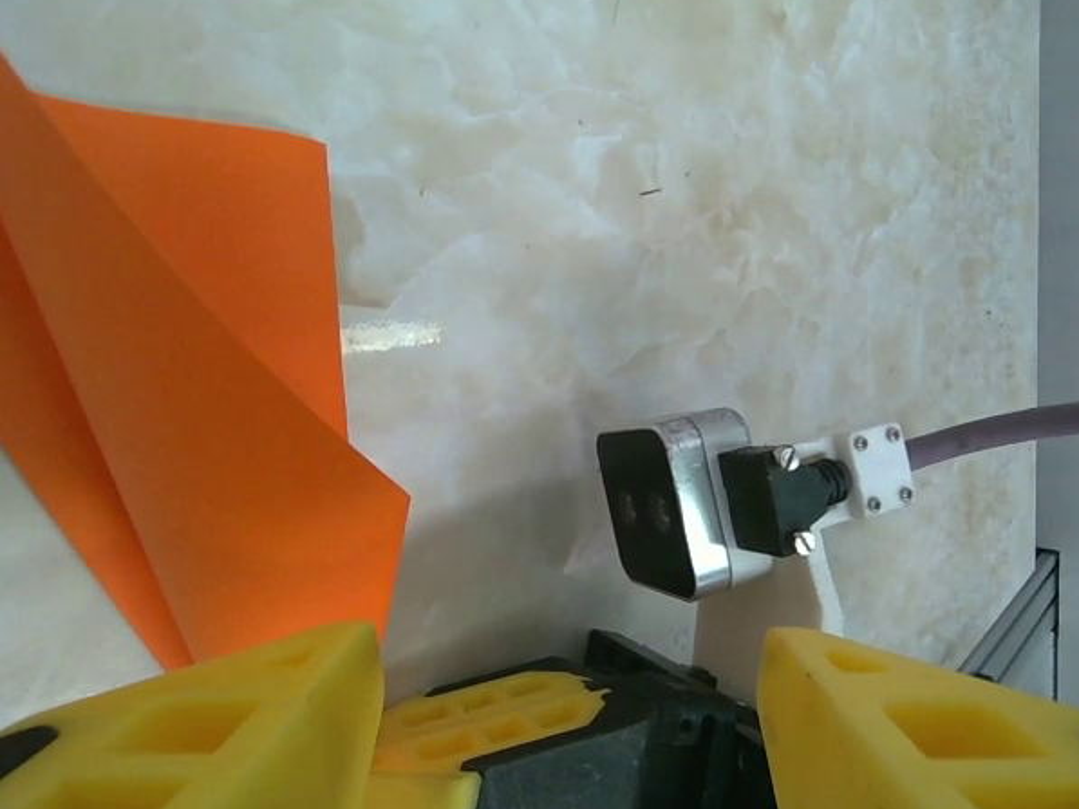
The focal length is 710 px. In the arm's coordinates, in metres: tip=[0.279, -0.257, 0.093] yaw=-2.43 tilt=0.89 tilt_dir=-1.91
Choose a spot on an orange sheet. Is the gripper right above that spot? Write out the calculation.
Orange sheet: pixel (174, 398)
Spot straight below the gripper: (298, 549)
Error right in the picture ≈ -0.023 m
Error up in the picture ≈ 0.032 m
Picture right, in the arm's axes = (cos(yaw), sin(yaw)) = (cos(-2.43), sin(-2.43)) = (-0.757, -0.653)
Picture up, in the arm's axes = (-sin(yaw), cos(yaw)) = (0.653, -0.757)
Move = error right × picture right + error up × picture up = -0.023 × (-0.757, -0.653) + 0.032 × (0.653, -0.757) = (0.038, -0.009) m
Goal = tip + move = (0.279, -0.257) + (0.038, -0.009) = (0.317, -0.266) m
Distance to move = √(0.038² + (-0.009)²) = 0.039 m
Lined up (within 0.02 m)? 0.039 ≥ 0.02, so no
